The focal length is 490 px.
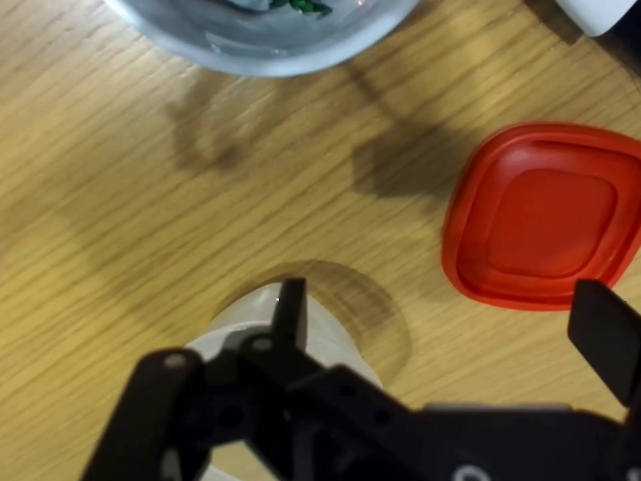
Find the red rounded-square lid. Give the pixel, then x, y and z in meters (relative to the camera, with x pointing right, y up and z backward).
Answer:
[549,216], at (0.131, 0.014, -0.274)

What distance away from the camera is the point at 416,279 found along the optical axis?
0.298 m

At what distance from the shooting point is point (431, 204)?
27.3cm

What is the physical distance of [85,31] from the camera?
227 mm

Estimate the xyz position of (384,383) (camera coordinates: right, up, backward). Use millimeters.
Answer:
(46, -101, -342)

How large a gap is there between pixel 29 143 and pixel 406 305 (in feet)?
0.742

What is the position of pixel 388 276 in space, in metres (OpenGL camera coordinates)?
(0.042, -0.022, -0.296)

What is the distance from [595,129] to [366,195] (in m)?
0.124

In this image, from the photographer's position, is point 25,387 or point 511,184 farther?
point 25,387

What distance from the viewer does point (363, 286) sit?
29.9cm

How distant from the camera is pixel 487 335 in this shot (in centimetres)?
32.1

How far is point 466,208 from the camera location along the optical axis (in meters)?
0.266

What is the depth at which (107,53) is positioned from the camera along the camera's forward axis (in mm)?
232

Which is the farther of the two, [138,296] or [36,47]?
[138,296]

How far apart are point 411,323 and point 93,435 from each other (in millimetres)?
244

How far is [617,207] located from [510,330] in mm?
102

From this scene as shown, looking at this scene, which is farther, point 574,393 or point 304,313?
point 574,393

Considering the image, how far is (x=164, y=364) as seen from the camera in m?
0.106
